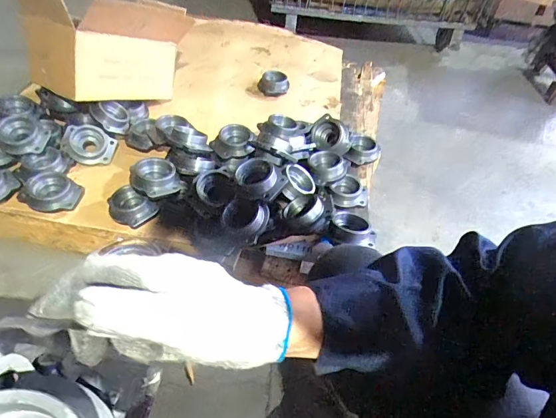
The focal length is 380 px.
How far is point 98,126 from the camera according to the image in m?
0.990

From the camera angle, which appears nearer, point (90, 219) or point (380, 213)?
point (90, 219)

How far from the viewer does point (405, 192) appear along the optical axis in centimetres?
118.2

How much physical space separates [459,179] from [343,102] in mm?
476

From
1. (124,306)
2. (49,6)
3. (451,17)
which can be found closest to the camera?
(124,306)

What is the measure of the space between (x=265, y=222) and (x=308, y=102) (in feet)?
2.282

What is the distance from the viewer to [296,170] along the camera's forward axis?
34.25 inches

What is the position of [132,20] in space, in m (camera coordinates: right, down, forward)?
(-0.396, -0.513, 1.034)

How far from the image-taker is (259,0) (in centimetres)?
211.7

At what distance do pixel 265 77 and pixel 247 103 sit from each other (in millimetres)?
108

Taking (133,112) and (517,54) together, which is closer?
(133,112)

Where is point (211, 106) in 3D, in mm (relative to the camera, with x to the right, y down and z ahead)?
(-239, -368, 1357)

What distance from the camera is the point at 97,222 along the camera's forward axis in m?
0.835

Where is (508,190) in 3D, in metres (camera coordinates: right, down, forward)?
(0.773, -0.064, 1.272)

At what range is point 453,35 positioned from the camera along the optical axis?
1.912 m

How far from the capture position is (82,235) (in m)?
0.861

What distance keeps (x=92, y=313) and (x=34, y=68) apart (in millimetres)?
1052

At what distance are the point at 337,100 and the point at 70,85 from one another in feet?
2.730

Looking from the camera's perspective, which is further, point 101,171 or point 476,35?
point 476,35

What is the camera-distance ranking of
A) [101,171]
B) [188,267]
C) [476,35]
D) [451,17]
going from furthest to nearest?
1. [476,35]
2. [451,17]
3. [101,171]
4. [188,267]

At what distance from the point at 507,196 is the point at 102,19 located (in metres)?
1.341

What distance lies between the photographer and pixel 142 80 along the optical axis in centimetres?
111.6

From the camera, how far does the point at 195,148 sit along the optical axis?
897mm
